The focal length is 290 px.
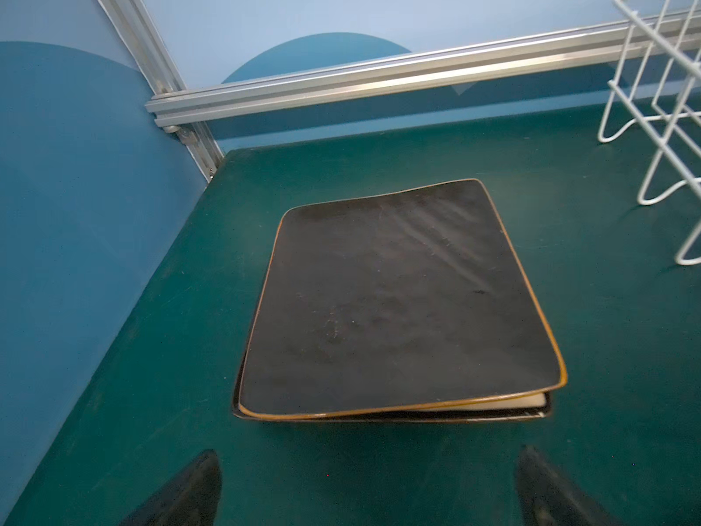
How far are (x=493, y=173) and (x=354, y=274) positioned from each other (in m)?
0.220

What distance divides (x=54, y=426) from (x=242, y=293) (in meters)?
0.203

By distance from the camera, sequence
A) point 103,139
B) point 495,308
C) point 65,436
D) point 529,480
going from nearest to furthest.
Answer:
point 529,480, point 495,308, point 65,436, point 103,139

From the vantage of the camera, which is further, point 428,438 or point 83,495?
point 83,495

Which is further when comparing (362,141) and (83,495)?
(362,141)

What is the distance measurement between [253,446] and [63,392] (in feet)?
0.765

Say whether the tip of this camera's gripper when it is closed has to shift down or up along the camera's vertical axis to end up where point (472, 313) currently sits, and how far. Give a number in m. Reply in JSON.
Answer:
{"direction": "up", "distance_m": 0.026}

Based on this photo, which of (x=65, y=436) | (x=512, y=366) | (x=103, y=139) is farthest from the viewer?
(x=103, y=139)

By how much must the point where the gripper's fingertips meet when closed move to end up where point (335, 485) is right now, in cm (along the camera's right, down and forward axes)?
(-1.3, 7.5, 9.1)

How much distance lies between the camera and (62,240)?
0.343 meters

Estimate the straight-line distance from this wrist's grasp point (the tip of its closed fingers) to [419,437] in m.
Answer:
0.118

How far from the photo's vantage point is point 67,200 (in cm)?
35.5

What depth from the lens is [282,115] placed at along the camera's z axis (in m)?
0.463

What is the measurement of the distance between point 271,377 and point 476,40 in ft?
1.449

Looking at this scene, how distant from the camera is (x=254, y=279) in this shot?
1.019 ft

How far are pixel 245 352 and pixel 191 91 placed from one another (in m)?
0.386

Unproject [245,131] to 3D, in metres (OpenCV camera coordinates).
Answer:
(-0.163, -0.188, 0.490)

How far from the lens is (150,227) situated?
43.5 cm

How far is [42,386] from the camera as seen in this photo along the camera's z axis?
11.51 inches

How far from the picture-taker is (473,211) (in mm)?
259

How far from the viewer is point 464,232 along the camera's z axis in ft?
0.812

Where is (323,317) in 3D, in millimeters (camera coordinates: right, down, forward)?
(-20, 40, 222)

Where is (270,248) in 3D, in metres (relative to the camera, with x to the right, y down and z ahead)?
(-0.089, -0.013, 0.337)

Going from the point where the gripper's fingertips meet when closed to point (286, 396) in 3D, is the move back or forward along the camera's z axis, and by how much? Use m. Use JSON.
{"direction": "forward", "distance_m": 0.099}

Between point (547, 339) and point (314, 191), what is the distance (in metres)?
0.306

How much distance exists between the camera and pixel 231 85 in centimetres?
43.1

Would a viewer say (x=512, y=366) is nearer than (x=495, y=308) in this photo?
Yes
